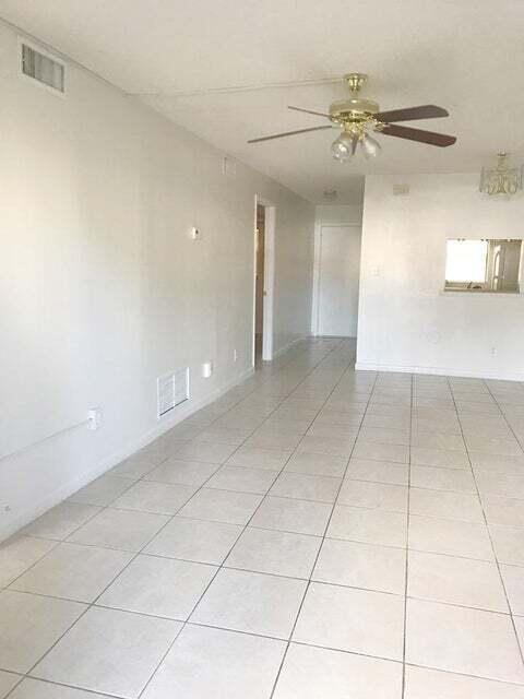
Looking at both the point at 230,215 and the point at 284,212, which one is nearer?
the point at 230,215

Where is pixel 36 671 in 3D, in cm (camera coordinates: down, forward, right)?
(105, 180, -73)

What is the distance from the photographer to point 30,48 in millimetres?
2646

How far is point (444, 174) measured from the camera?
6.29 metres

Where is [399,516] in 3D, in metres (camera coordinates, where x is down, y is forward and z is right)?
(0.88, 2.93, 0.73)

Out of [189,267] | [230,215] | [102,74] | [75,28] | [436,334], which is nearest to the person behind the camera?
[75,28]

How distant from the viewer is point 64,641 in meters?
1.93

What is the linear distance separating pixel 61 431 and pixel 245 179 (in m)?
3.71

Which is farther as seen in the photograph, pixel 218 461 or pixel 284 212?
pixel 284 212

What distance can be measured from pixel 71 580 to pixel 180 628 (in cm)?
58

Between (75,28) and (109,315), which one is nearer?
(75,28)

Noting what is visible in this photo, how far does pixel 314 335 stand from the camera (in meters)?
9.75

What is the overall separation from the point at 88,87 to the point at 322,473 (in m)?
2.66

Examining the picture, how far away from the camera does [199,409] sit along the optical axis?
4.97m

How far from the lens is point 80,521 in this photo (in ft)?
9.26

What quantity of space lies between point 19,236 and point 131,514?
1504mm

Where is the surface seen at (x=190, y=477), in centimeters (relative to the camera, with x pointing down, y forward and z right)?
(79, 340, -44)

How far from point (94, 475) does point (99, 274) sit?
48.0 inches

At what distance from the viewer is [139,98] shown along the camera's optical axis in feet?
11.7

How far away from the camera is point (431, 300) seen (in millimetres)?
6598

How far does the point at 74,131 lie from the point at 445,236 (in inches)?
183

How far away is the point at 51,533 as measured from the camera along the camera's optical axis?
2695mm

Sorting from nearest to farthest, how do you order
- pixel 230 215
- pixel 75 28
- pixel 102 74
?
pixel 75 28 < pixel 102 74 < pixel 230 215
